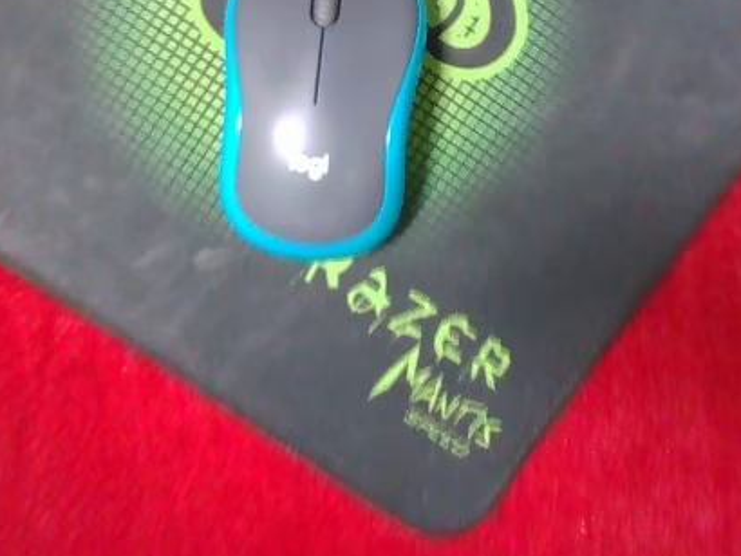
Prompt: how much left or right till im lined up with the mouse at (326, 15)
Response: left by 0.018 m

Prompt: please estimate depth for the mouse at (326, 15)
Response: 0.306 m

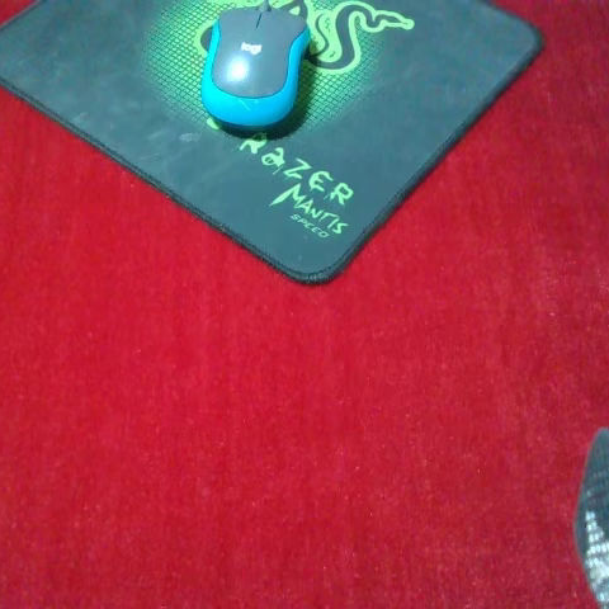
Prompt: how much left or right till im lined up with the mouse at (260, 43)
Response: right by 0.016 m

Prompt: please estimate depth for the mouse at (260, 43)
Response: 0.430 m

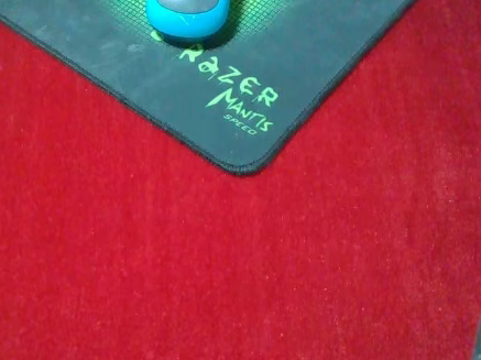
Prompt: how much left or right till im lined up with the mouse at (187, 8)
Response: right by 0.011 m

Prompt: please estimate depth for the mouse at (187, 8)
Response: 0.425 m

